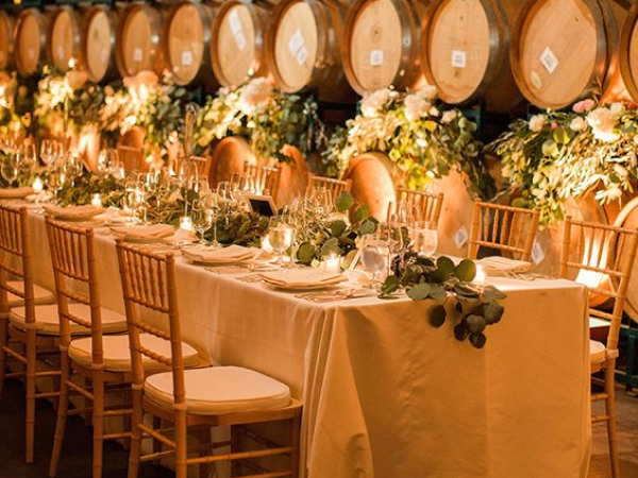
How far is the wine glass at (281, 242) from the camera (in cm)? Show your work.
Endpoints: (280, 221), (280, 263)
True size: about 14.1 cm
Size in the image = 263 - 221 = 42 px
Focal length: about 1640 px
Distance from the camera = focal length * true size / size in the image = 1640 * 14.1 / 42 = 550.6 cm
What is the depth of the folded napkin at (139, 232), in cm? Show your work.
Endpoints: (112, 233), (175, 229)
True size: about 24.4 cm
Size in the image = sqrt((175 - 112)^2 + (233 - 229)^2) = 63 px
Distance from the camera = focal length * true size / size in the image = 1640 * 24.4 / 63 = 635.2 cm
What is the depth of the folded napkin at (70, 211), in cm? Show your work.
Endpoints: (44, 212), (104, 211)
True size: about 26.1 cm
Size in the image = sqrt((104 - 44)^2 + (212 - 211)^2) = 60 px
Distance from the camera = focal length * true size / size in the image = 1640 * 26.1 / 60 = 713.4 cm
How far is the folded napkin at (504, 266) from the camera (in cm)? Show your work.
Endpoints: (478, 264), (531, 264)
True size: about 17.4 cm
Size in the image = 531 - 478 = 53 px
Distance from the camera = focal length * true size / size in the image = 1640 * 17.4 / 53 = 538.4 cm
